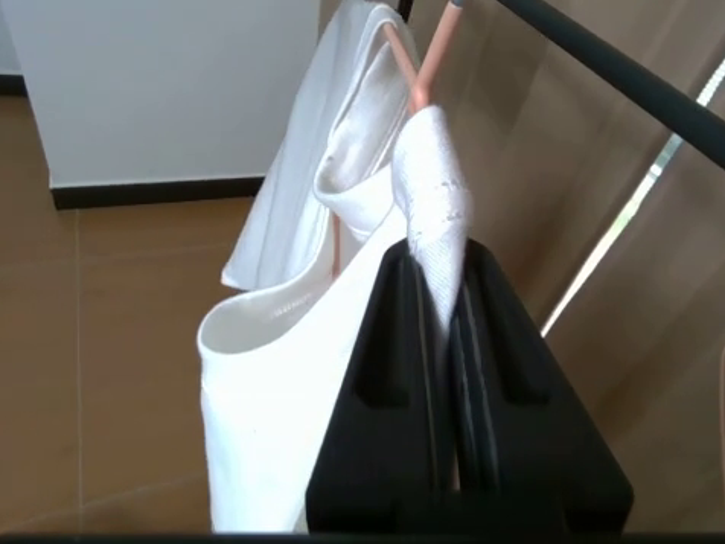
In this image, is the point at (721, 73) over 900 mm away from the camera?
no
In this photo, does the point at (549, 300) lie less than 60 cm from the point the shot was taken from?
no
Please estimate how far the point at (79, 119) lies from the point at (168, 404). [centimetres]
approximately 94.2 cm
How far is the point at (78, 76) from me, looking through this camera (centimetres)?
approximately 151.7 cm
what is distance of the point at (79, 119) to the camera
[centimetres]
approximately 160.5 cm
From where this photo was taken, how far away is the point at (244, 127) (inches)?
approximately 72.9 in
